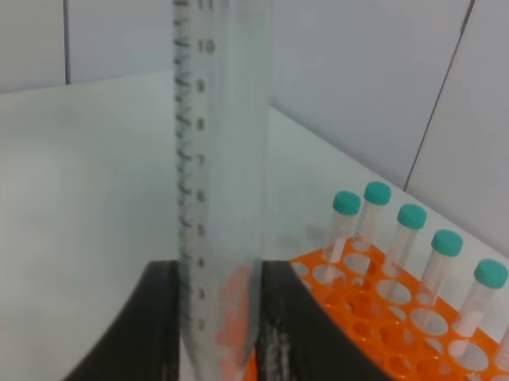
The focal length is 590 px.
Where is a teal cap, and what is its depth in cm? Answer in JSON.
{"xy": [347, 202], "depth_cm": 49.3}
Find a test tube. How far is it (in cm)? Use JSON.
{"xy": [412, 216], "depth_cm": 48.3}
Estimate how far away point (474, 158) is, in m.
0.683
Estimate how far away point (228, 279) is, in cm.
10.5
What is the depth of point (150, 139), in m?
0.780
